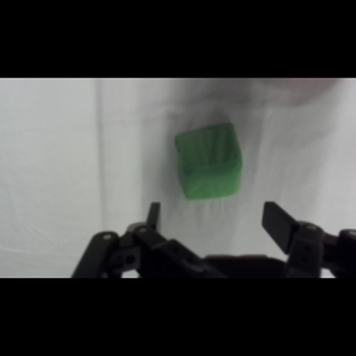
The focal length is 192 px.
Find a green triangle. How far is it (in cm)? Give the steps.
Pixel: (209, 161)
Edges: (202, 127), (216, 197)
Span in pixels = √((216 − 202)² + (197 − 127)²) = 71 px
Physical span ≈ 9.7 cm
Distance = focal length × physical span ÷ span in pixels = 192 × 9.7 ÷ 71 = 26.2 cm
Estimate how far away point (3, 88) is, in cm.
26.8
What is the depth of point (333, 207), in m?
0.287
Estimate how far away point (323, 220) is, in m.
0.293
